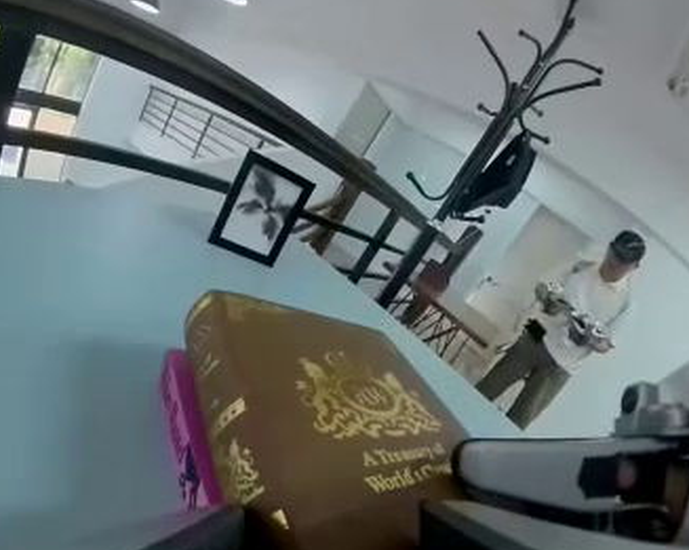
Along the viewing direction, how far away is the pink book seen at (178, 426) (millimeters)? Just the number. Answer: 153
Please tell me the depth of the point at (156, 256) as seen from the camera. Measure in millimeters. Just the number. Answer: 359
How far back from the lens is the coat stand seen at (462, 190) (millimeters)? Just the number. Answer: 884
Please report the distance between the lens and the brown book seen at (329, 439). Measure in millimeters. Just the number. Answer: 119
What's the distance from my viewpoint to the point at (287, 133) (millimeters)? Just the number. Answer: 796
